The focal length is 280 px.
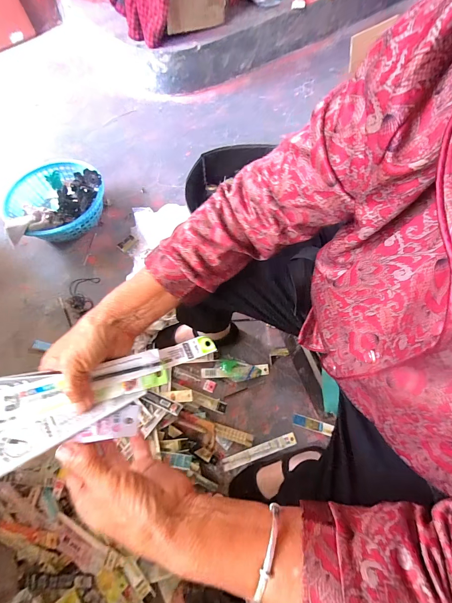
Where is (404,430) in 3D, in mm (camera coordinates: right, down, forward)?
(146, 104, 236)

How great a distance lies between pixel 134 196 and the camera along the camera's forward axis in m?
1.036

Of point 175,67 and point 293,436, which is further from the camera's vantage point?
point 175,67

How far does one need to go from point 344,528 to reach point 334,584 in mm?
36

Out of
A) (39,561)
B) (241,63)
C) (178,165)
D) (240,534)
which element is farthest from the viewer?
(241,63)

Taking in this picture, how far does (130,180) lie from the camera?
1.059 m

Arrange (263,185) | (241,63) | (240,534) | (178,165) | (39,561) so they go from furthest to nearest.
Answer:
1. (241,63)
2. (178,165)
3. (39,561)
4. (263,185)
5. (240,534)

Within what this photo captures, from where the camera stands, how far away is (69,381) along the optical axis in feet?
0.844

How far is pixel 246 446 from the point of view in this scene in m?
0.674

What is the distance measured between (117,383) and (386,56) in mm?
336

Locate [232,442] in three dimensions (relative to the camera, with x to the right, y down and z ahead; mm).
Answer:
(15, 331, 677)

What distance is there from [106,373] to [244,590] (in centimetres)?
20.6

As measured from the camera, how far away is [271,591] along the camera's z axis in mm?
201

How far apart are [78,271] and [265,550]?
2.867ft

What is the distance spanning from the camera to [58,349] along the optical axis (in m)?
0.275

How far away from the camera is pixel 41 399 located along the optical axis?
0.873 ft

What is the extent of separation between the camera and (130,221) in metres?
0.959

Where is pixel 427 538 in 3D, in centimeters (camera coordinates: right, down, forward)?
(14.6, 17.1, 21.3)

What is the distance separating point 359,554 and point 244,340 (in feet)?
1.897

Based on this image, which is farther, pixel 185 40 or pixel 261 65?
pixel 261 65

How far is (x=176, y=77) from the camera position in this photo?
1208mm

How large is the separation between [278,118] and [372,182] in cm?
131.0

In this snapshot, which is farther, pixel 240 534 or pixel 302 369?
pixel 302 369
